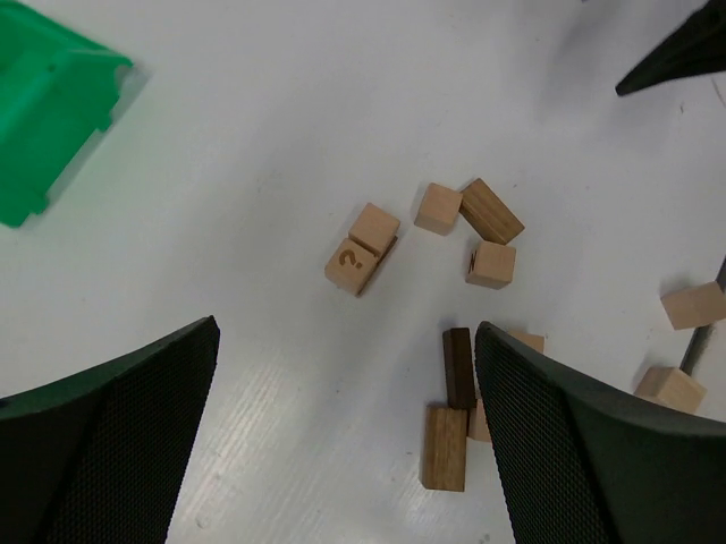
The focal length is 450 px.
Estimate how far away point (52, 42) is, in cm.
36.7
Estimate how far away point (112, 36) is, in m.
0.415
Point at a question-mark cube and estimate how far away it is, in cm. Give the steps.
Pixel: (352, 266)
Opposite edges: (334, 255), (369, 279)
Size in the image = √((369 - 334)² + (279 - 255)²) = 42 px
True size ≈ 3.1 cm
Depth = focal length · true size / size in the image = 450 · 3.1 / 42 = 33.2 cm
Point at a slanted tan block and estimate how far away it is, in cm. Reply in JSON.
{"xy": [666, 385], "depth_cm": 33.8}
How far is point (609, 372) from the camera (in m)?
0.366
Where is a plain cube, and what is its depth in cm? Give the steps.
Pixel: (437, 214)
Opposite edges: (431, 230), (446, 189)
Size in the image = √((446 - 431)² + (230 - 189)²) = 44 px
True size ≈ 3.6 cm
Depth = focal length · true size / size in the image = 450 · 3.6 / 44 = 36.8 cm
